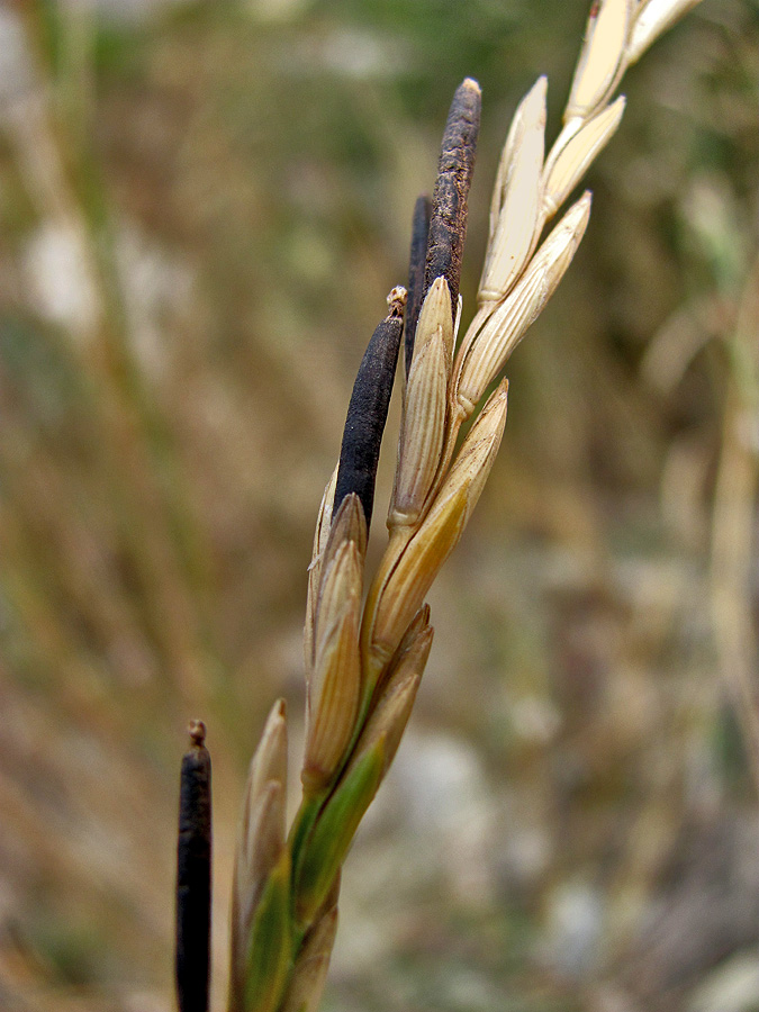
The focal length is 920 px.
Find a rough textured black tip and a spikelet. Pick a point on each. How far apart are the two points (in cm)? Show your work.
Rough textured black tip: at (452, 189), depth ≈ 3.9 cm
Spikelet: at (335, 649), depth ≈ 3.6 cm
Offset across the image ≈ 2.0 cm
Depth offset = 3.9 - 3.6 = 0.3 cm
Distance = √(offset across the image² + depth offset²) = √(2.0² + 0.3²) = 2.0 cm
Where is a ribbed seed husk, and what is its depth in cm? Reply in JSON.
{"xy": [436, 532], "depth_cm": 3.8}
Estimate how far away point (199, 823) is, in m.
0.035
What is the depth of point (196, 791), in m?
0.036
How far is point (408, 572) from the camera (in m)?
0.037
